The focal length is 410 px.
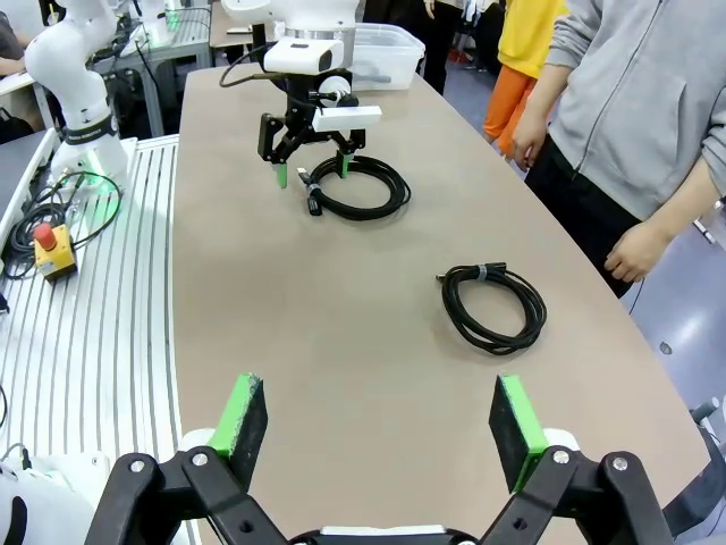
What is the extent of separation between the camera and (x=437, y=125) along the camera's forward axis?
80.6 cm

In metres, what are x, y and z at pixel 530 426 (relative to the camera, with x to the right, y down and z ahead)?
(0.049, 0.043, 0.111)

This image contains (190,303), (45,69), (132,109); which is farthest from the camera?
(132,109)

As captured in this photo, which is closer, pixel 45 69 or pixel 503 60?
pixel 45 69

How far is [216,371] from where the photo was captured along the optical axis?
406 mm

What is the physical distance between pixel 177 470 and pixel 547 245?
61.1cm

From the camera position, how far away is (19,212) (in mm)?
687

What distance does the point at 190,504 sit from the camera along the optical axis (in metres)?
0.095

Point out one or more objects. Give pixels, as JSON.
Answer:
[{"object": "clear bin", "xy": [381, 51]}]

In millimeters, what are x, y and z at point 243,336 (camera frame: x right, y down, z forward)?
(-135, 60, 438)

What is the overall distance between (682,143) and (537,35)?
1.216m

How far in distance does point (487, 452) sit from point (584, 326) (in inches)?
9.34

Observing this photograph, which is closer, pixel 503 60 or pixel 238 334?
pixel 238 334

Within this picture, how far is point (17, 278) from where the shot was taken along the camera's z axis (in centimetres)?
60.8

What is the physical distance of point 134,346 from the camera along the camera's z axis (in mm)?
568

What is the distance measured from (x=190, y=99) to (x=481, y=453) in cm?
88.0

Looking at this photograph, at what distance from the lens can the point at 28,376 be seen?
0.496 metres

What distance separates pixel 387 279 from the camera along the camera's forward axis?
1.691ft
